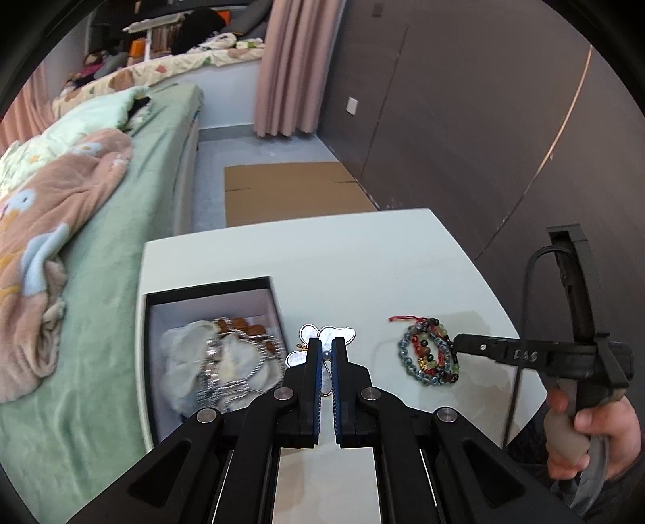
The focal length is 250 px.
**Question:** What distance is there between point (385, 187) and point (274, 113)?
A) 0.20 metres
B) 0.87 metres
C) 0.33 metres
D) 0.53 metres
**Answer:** B)

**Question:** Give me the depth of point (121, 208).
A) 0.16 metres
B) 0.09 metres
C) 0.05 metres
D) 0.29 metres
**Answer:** D)

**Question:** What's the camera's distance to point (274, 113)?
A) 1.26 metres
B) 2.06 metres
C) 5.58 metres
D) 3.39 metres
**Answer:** A)

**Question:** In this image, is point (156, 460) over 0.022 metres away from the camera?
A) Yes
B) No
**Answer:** A)

